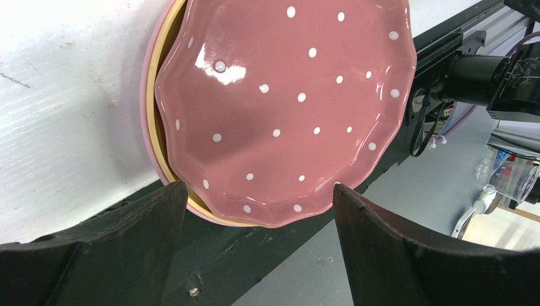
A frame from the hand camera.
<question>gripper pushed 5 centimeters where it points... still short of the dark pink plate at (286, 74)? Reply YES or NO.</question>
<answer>YES.</answer>
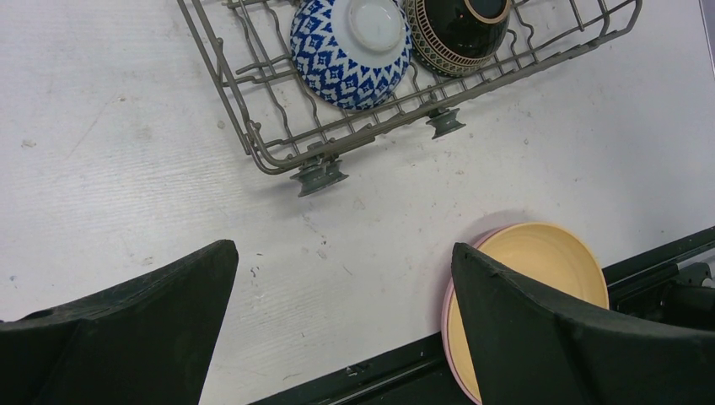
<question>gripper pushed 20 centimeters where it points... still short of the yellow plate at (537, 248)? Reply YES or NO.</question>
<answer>NO.</answer>
